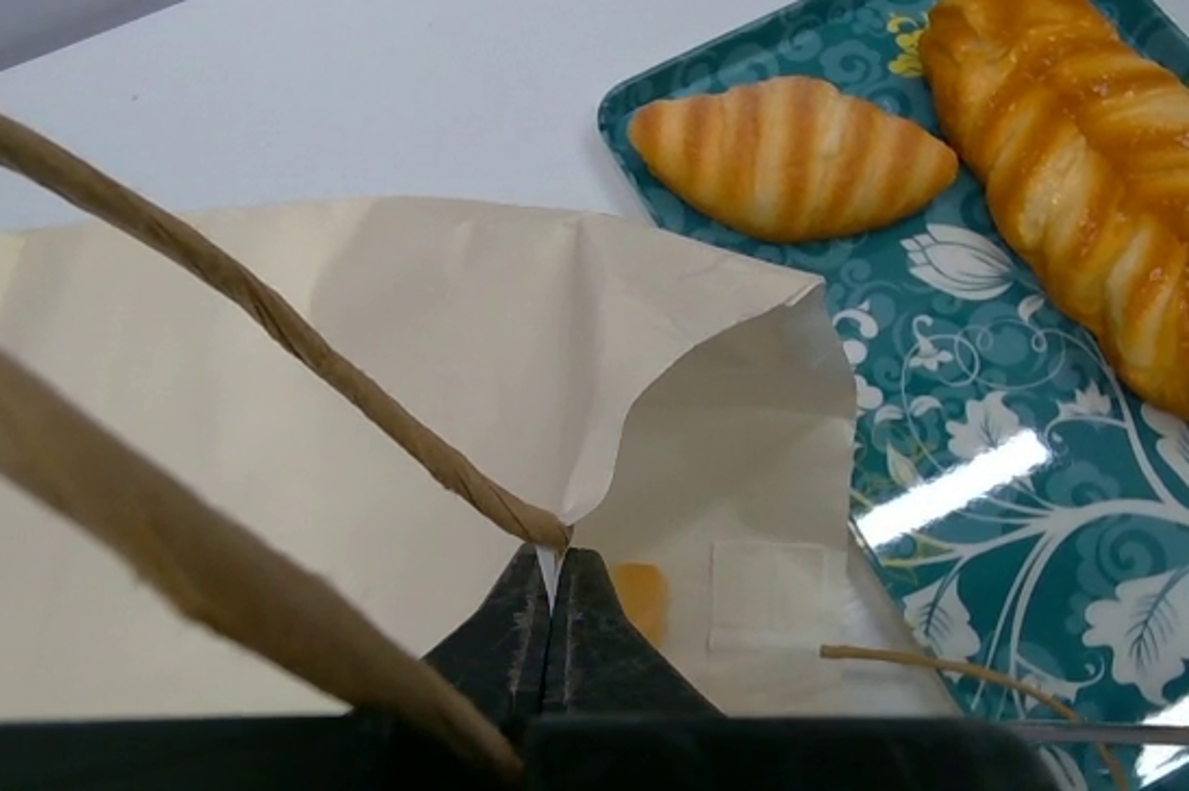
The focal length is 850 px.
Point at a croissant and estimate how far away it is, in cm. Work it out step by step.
Pixel: (790, 153)
Opposite edges: (665, 185), (929, 133)
Span in pixels = √((929 − 665)² + (185 − 133)²) = 269 px
Real span ≈ 11.4 cm
Depth = focal length × real span / span in pixels = 850 × 11.4 / 269 = 36.0 cm
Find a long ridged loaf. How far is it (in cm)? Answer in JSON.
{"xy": [1122, 196], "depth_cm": 34.9}
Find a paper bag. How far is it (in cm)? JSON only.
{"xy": [285, 413], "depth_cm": 34.8}
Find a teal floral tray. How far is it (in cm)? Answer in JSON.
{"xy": [983, 479], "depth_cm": 34.8}
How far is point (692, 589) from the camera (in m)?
0.309
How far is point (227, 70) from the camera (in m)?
0.434
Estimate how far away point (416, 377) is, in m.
0.321
